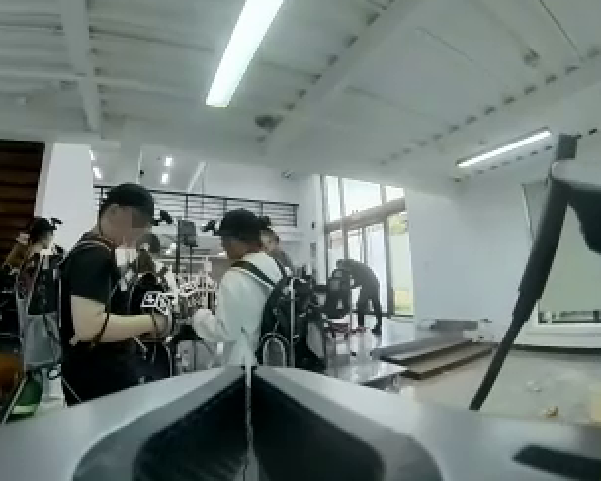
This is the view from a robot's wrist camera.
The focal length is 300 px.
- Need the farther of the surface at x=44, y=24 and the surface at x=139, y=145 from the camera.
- the surface at x=139, y=145
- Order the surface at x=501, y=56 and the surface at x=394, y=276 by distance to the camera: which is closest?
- the surface at x=501, y=56
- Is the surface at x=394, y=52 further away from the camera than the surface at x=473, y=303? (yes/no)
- no
